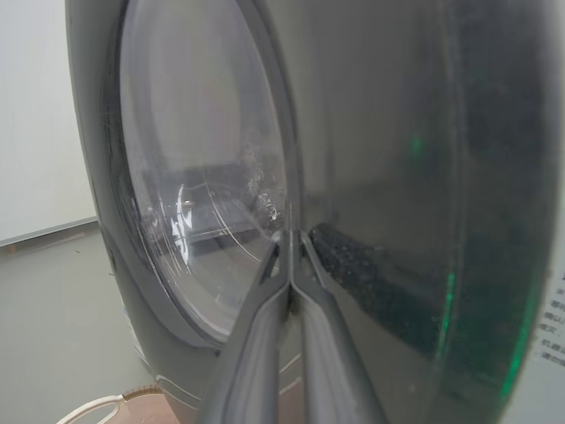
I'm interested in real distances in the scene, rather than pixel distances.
(1) Distance from the point at 64,339 to the point at 90,319?
Solution: The 3D distance between the point at 90,319 and the point at 64,339 comes to 74 mm.
(2) Distance from the point at 56,347 to the point at 25,368?
Solution: The 3D distance between the point at 25,368 and the point at 56,347 comes to 68 mm.
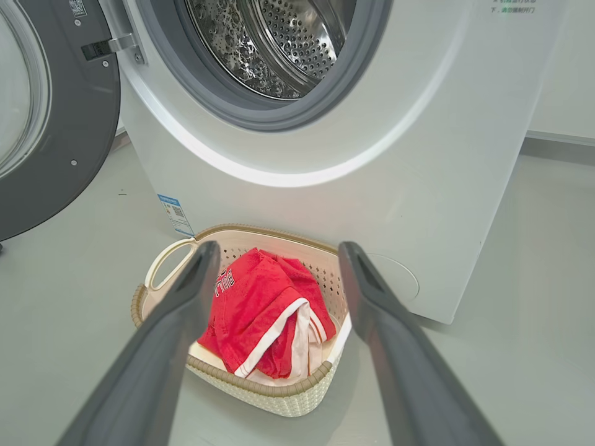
(3) Distance from the washing machine door at 82,142 to the point at 216,235?
Solution: The 3D distance between the point at 216,235 and the washing machine door at 82,142 comes to 243 mm.
(4) Distance from the point at 453,199 to the point at 180,156?
Solution: The 3D distance between the point at 180,156 and the point at 453,199 comes to 409 mm.
